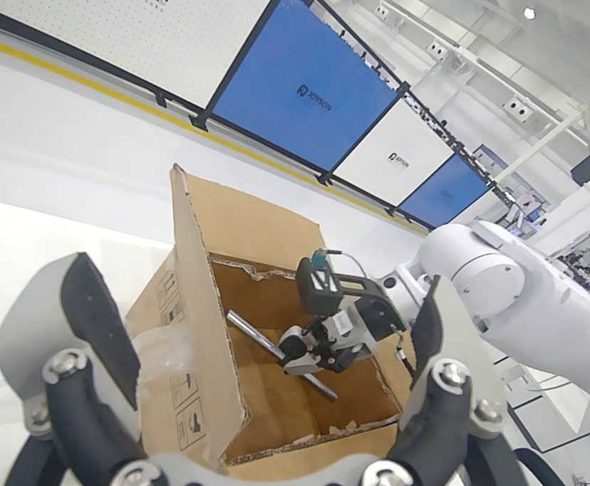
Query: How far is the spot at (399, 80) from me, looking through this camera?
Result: Approximately 112.5 in.
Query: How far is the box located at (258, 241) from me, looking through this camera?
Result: Approximately 19.4 in.
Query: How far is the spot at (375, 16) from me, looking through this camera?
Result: Approximately 273.8 in.
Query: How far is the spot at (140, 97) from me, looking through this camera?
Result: Approximately 86.5 in.
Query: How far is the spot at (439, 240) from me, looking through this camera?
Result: Approximately 15.9 in.
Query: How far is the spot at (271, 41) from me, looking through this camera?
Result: Approximately 90.0 in.
